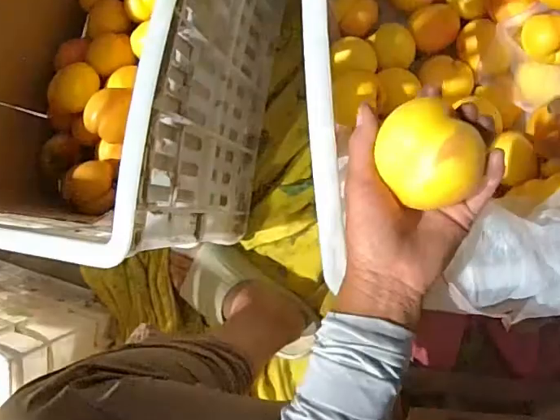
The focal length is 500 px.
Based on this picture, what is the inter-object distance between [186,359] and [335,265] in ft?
0.458

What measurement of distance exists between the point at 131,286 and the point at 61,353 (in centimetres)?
17.7

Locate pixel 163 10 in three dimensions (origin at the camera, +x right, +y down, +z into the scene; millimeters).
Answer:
(-94, -149, 350)

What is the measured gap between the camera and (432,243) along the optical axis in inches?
12.04

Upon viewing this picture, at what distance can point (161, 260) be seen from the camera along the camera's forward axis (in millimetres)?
653

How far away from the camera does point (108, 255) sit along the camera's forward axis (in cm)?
35.6

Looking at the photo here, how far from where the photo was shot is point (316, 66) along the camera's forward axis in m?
0.346

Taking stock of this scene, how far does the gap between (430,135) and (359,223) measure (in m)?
0.072

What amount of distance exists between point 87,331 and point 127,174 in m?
0.312

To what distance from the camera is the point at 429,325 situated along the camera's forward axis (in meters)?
0.624

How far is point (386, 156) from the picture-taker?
30.4 cm

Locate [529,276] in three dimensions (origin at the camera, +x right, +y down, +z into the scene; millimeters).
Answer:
(176, 46, 320)

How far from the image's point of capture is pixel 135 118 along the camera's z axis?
0.354 m

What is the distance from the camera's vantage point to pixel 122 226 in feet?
1.166

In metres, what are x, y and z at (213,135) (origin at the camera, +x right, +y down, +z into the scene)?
(-0.069, -0.076, 0.506)

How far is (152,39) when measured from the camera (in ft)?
1.152
